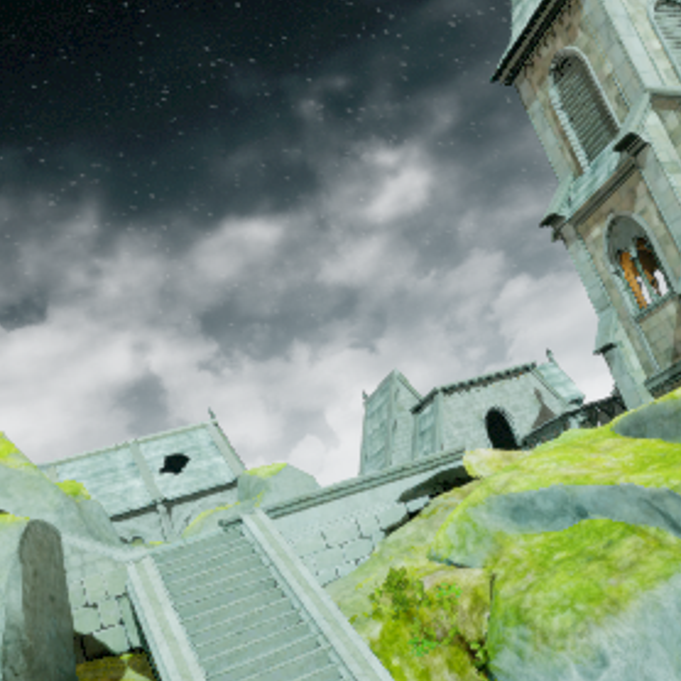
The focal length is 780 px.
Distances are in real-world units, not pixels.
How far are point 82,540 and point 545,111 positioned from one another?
834 inches

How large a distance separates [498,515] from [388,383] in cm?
3001

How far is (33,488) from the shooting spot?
2314 cm

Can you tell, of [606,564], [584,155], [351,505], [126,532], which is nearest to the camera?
[606,564]

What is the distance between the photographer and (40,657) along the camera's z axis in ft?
33.5

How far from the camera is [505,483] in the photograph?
15927 mm

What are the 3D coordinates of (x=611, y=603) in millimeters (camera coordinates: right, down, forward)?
(4304, 4208, 12009)

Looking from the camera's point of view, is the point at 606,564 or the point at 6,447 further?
the point at 6,447

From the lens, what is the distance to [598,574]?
12.8m

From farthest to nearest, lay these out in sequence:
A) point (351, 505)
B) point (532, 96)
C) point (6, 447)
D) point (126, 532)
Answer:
point (126, 532) → point (532, 96) → point (6, 447) → point (351, 505)

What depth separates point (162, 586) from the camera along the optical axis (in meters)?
14.4

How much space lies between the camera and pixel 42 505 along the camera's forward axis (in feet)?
74.5

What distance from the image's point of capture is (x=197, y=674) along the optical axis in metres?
12.1

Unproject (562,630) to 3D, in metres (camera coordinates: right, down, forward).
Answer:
(3.51, 4.62, 11.95)

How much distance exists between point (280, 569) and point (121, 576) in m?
3.16

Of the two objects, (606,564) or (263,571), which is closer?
(606,564)

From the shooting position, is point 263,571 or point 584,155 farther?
point 584,155

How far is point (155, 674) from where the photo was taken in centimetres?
1301

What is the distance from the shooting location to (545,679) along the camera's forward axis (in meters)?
11.7

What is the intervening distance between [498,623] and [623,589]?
217cm

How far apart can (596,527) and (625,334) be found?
483 inches

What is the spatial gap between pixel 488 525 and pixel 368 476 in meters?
3.42

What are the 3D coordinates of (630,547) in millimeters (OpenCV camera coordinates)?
(5074, 3647, 13278)
